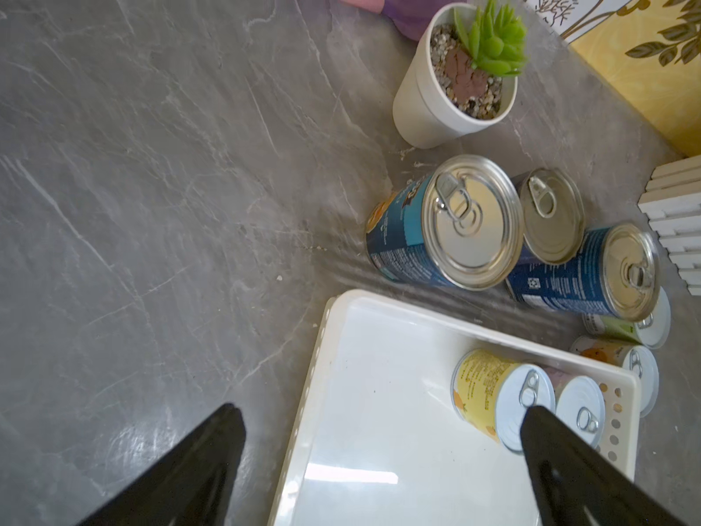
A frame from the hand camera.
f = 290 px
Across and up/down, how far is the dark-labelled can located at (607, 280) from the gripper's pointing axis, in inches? The sideways and vertical offset from the gripper's axis to the dark-labelled can located at (607, 280) is 7.8 in right and 1.7 in down.
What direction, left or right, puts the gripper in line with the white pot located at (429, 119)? In this image, the white pot located at (429, 119) sits on the gripper's right.
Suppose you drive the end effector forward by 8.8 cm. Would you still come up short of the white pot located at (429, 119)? Yes
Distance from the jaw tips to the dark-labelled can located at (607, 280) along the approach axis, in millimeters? Only counting the approach direction, the dark-labelled can located at (607, 280) is forward of the fingertip plane by 154 mm.
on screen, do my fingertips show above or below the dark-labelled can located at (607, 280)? The fingertips appear below the dark-labelled can located at (607, 280) in the image.
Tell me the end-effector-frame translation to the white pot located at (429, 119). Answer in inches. Using the gripper's own axes, the move from the fingertips to the white pot located at (429, 119) is 1.8 in right, 2.8 in up and 8.4 in forward.
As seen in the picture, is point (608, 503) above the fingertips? No.
